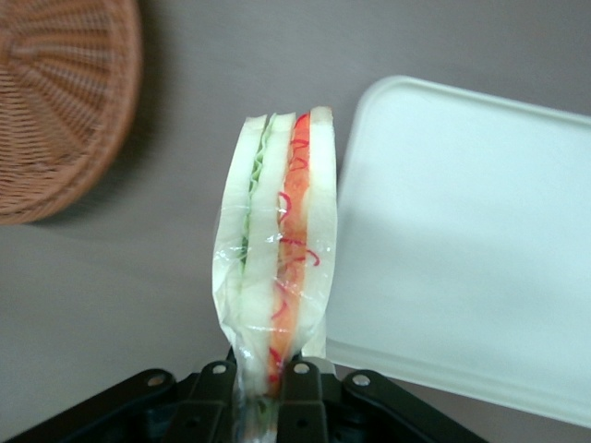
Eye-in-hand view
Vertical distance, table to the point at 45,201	0.06 m
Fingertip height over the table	0.18 m
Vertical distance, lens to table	0.32 m
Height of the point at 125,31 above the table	0.06 m
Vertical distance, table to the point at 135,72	0.06 m
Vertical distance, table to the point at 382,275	0.00 m
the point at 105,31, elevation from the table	0.02 m
